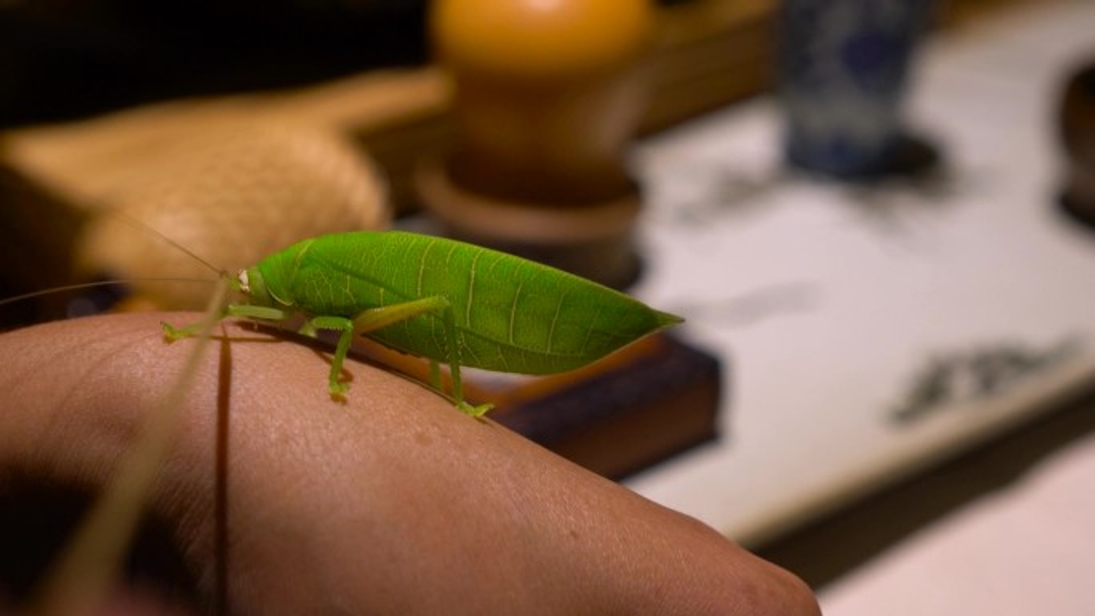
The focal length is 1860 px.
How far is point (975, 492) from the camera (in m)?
0.336
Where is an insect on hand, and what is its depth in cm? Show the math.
Position in the image: (442, 303)
Edge pixels: (164, 327), (677, 322)
Apparent size = √((677 - 164)² + (327 - 322)²) = 513 px
Physical size ≈ 6.2 cm
Distance from the camera = focal length × physical size / apparent size = 1860 × 6.2 / 513 = 22.5 cm
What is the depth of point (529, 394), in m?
0.307
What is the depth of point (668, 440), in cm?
32.6
